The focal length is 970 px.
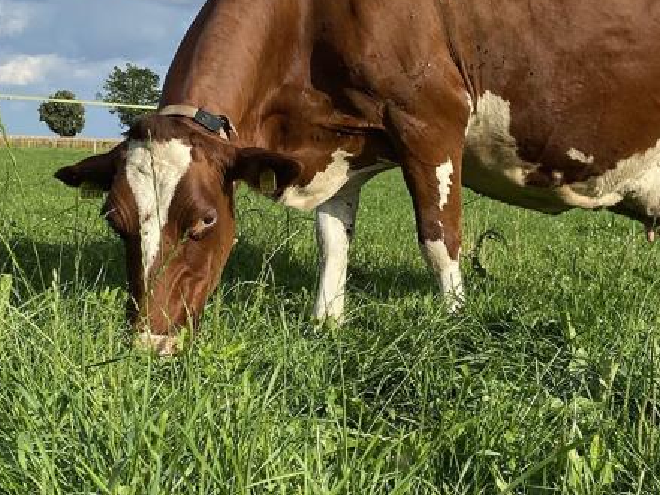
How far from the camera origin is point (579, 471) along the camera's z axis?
2.75m

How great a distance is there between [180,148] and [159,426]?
198cm

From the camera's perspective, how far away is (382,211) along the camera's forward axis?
1388 cm

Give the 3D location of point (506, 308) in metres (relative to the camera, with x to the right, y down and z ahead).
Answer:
(0.89, 0.31, 4.86)

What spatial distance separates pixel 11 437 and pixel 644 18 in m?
4.95

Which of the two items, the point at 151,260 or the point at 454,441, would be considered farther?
the point at 151,260

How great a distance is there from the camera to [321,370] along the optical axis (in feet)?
12.6

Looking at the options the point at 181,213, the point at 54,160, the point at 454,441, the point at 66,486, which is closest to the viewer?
the point at 66,486

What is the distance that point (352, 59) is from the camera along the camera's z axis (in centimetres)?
534

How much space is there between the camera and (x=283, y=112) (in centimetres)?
552

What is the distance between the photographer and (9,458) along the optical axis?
2543mm

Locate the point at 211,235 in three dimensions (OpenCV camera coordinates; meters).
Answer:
(-0.55, -0.06, 4.52)

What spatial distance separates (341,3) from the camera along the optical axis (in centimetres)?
537

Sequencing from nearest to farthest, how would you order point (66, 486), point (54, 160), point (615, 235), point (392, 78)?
point (66, 486), point (392, 78), point (615, 235), point (54, 160)

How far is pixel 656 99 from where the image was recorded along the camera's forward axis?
626 cm

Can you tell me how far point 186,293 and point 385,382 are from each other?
108 centimetres

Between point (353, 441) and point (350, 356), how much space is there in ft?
4.05

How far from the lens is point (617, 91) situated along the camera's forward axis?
6.11m

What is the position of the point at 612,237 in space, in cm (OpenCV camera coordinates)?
(305, -11, 1028)

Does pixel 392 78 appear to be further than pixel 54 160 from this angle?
No

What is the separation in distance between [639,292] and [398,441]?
2.29 metres

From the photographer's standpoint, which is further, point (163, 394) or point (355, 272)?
point (355, 272)

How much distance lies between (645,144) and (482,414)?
3769 millimetres
